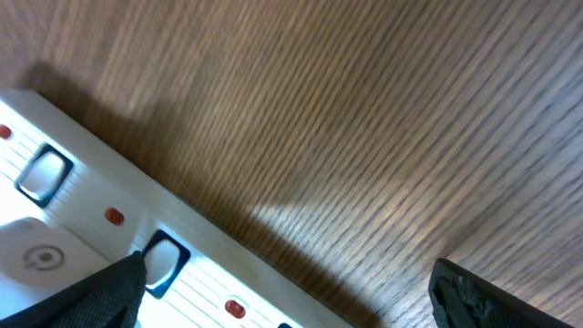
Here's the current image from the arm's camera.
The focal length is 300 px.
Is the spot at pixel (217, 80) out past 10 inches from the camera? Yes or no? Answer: No
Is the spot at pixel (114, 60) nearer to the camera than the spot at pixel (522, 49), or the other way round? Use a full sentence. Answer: Between the spot at pixel (522, 49) and the spot at pixel (114, 60), the lens is nearest to the spot at pixel (522, 49).
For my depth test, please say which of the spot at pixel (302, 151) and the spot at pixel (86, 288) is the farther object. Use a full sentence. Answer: Measured from the camera, the farther of the spot at pixel (302, 151) and the spot at pixel (86, 288) is the spot at pixel (302, 151).
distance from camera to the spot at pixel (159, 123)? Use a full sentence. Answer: The distance from the camera to the spot at pixel (159, 123) is 4.5 inches.
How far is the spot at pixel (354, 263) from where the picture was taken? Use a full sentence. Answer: The picture puts the spot at pixel (354, 263) at a depth of 4.3 inches.
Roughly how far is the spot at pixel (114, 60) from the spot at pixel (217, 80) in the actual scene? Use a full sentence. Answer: The distance of the spot at pixel (114, 60) from the spot at pixel (217, 80) is about 1.8 inches.
